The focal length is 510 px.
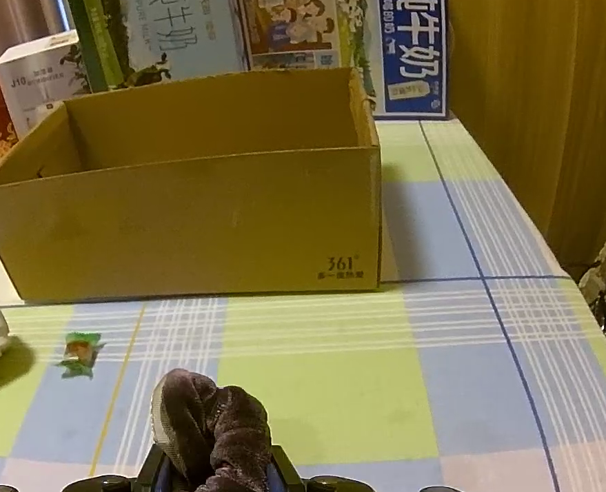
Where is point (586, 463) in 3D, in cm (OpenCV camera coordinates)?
(19.3, 13.1, 28.1)

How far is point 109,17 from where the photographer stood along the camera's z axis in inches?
23.49

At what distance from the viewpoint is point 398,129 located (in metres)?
0.706

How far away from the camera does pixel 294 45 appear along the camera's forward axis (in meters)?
0.682

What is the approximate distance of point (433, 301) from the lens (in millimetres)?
420

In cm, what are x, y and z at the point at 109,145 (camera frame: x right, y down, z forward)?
(-22.5, -12.7, 58.1)

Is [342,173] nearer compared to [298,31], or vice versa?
[342,173]

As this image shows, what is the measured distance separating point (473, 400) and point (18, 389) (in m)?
0.351

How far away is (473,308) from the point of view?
1.348ft

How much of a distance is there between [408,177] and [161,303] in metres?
0.321

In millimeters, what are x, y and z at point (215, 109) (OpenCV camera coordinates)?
(-93, -154, 557)

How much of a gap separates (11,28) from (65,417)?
1.595 metres

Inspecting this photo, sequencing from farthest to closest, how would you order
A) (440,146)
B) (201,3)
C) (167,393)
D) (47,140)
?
1. (440,146)
2. (201,3)
3. (47,140)
4. (167,393)

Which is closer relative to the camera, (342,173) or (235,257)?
(342,173)

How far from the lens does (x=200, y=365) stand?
14.76 inches

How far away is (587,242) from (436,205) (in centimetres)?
66.5

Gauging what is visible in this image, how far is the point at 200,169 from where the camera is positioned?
1.199ft

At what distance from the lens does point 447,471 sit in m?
0.288

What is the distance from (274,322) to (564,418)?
0.778 feet

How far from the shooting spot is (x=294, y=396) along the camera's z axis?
1.138 feet

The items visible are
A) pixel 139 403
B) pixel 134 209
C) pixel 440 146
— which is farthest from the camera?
pixel 440 146

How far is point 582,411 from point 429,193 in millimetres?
304

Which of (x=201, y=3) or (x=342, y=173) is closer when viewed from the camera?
(x=342, y=173)
